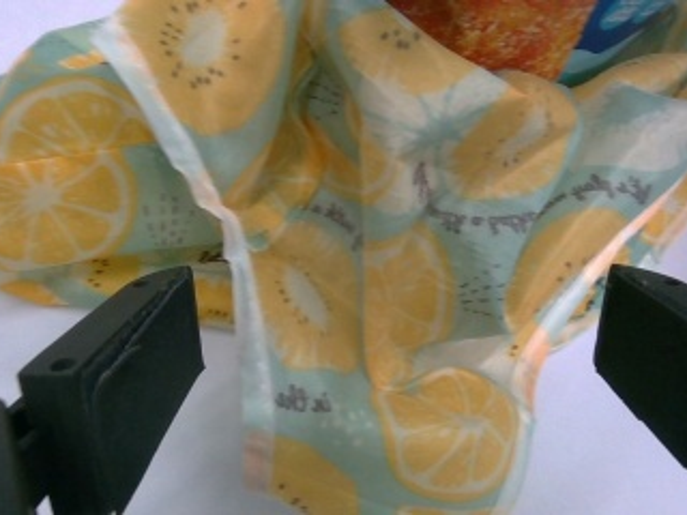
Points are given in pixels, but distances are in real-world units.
Straight-line distance, pixel (x=224, y=447) to pixel (x=445, y=468): 76 mm.
Pixel (x=224, y=447) is more remote from the camera than pixel (x=138, y=423) by 83 mm.
From the camera's viewpoint, the farther of pixel (x=127, y=383) and pixel (x=445, y=468) is pixel (x=445, y=468).
Measured point to point, pixel (x=275, y=440) and pixel (x=127, y=383) are 61 mm apart.
Measured from the camera, pixel (x=61, y=241) is 143 mm away.
Measured from the camera, pixel (x=576, y=249) is 132 mm away.
Relative to the camera, pixel (x=275, y=440) sits at a depth of 122 mm.
As the crow flies, pixel (x=61, y=241) to pixel (x=138, y=423) is 93 mm.
